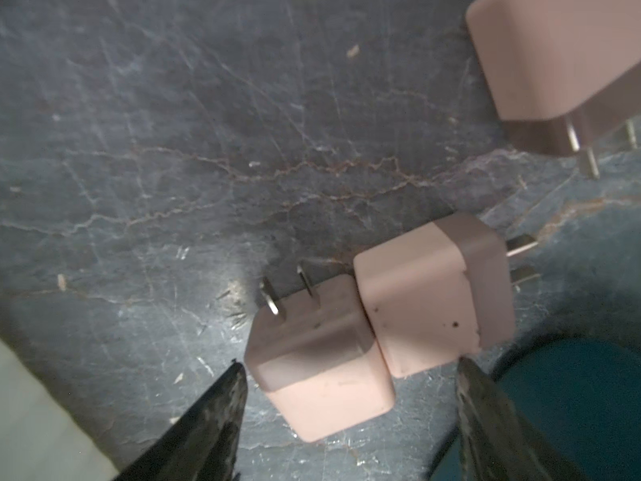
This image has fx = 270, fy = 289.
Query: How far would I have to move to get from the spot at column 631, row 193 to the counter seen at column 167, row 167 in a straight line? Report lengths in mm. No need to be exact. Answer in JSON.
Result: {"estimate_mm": 170}
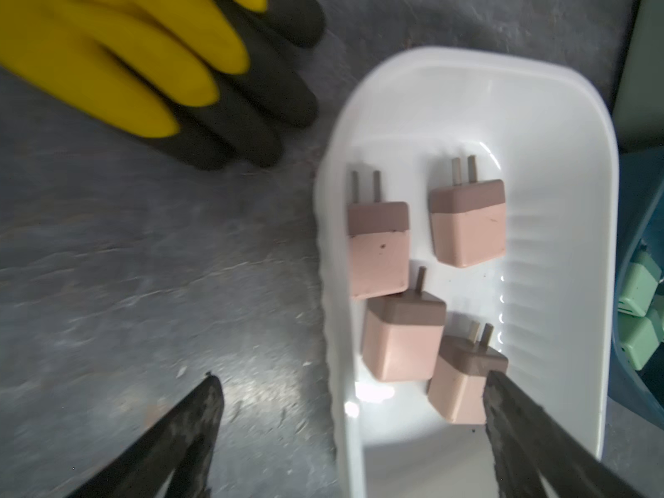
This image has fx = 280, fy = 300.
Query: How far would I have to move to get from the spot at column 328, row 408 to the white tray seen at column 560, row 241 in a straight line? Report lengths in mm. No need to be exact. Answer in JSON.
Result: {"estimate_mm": 178}
